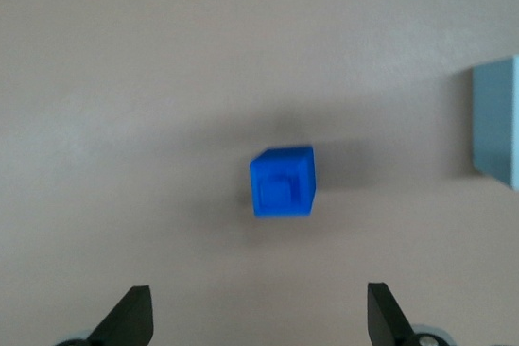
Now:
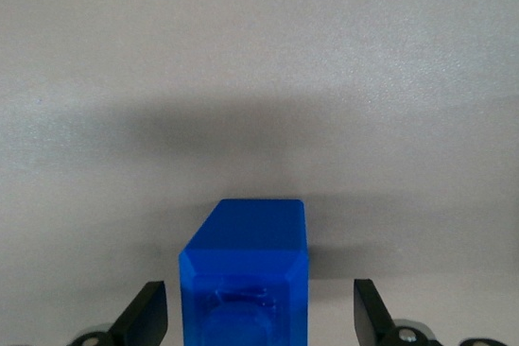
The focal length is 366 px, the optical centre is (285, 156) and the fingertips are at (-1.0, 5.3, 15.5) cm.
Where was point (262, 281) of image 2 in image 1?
[286, 172]
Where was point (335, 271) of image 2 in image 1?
[332, 186]
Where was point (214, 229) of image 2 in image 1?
[264, 157]
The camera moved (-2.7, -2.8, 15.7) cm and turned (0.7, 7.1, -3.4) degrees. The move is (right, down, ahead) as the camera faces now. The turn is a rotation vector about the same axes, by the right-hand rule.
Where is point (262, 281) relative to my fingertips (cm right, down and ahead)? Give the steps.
Same point in image 1: (286, 172)
Lens distortion: small
With the camera's turn undone = (286, 172) rotated by (-0.7, -7.1, 3.4) degrees = (239, 175)
Parallax in y = 175 - 281 = -106 px
Pixels from centre = 175 - 156 = 19 px
Depth = (focal length · move down - pixels from centre · move ahead) / parallax = (366 · (-2.8) - 19 · 15.7) / (-106) = (-1024.8 - 298.3) / (-106) = -1323.1 / (-106) = 12.5 cm
Right of the camera = (x - centre x) · depth / focal length = (262 - 285) · 12.5 / 366 = -0.8 cm
Down from the camera = (y - centre y) · depth / focal length = (281 - 156) · 12.5 / 366 = 4.3 cm
Offset = (right, down, depth) - fingertips = (-0.8, 4.3, 12.5) - (-1.0, 5.3, 15.5) = (0.2, -1.0, -3.0) cm
Is that point where the fingertips would close? maybe
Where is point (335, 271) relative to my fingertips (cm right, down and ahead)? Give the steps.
Same point in image 1: (332, 186)
Lens distortion: small
With the camera's turn undone = (332, 186) rotated by (-0.7, -7.1, 3.4) degrees = (284, 192)
Parallax in y = 192 - 271 = -79 px
Pixels from centre = 192 - 156 = 36 px
Depth = (focal length · move down - pixels from centre · move ahead) / parallax = (366 · (-2.8) - 36 · 15.7) / (-79) = (-1024.8 - 565.2) / (-79) = -1590 / (-79) = 20.1 cm
Right of the camera = (x - centre x) · depth / focal length = (335 - 285) · 20.1 / 366 = 2.7 cm
Down from the camera = (y - centre y) · depth / focal length = (271 - 156) · 20.1 / 366 = 6.3 cm
Offset = (right, down, depth) - fingertips = (2.7, 6.3, 20.1) - (-1.0, 5.3, 15.5) = (3.7, 1.0, 4.6) cm
Is that point where the fingertips would close? no
